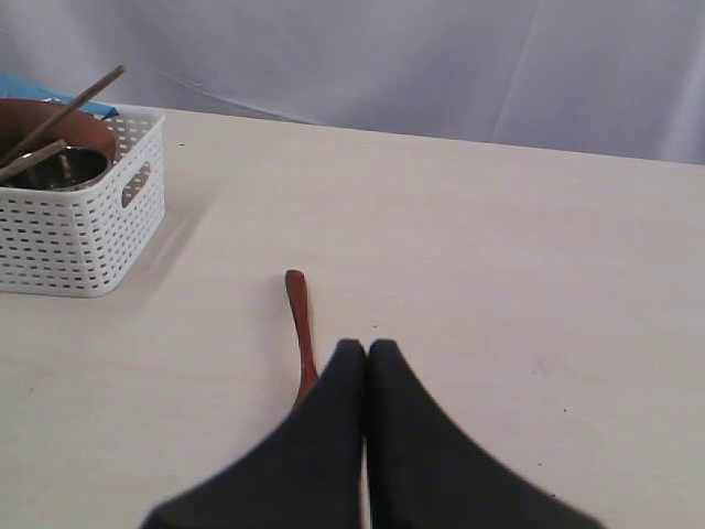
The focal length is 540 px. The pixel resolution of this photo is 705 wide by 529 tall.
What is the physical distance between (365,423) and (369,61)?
88.5cm

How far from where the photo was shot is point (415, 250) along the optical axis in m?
0.472

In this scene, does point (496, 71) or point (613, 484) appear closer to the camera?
point (613, 484)

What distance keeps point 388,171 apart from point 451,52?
1.296ft

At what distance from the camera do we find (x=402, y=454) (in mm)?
72

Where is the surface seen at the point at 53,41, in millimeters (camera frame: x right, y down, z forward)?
(-502, -341, 924)

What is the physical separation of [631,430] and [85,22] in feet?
3.156

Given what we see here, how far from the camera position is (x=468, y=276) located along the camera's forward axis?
1.466 feet

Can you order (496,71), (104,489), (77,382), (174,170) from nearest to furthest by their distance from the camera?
(104,489) < (77,382) < (174,170) < (496,71)

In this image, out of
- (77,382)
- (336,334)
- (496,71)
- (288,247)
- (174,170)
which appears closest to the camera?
(77,382)

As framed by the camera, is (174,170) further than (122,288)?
Yes

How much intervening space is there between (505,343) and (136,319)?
0.855ft

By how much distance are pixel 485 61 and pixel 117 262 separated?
2.271ft

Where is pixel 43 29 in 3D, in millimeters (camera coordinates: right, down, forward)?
(-513, -357, 913)

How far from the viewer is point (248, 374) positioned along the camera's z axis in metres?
0.348

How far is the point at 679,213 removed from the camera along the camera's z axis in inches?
21.77

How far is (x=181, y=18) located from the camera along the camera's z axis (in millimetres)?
894

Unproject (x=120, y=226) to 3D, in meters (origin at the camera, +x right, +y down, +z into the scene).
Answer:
(-0.168, -0.012, 0.397)

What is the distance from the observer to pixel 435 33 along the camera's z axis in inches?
34.36

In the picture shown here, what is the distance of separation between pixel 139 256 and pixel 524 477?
0.324 meters

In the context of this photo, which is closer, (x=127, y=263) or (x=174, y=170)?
(x=127, y=263)

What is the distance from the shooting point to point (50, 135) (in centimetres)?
39.5

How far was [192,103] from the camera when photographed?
98.4 centimetres
